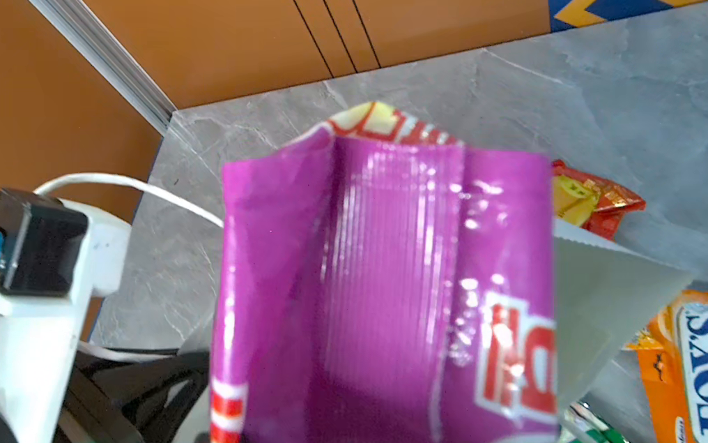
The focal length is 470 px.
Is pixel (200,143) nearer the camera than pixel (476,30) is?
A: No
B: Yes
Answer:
A
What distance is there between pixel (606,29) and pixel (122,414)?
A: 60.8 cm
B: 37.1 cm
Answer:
A
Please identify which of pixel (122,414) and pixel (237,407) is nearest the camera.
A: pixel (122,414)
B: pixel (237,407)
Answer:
B
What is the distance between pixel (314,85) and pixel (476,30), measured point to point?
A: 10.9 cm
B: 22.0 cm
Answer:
B
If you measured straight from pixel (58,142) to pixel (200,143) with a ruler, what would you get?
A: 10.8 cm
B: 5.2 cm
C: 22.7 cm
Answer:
C
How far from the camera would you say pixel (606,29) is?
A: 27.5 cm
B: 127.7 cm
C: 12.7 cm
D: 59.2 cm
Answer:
D
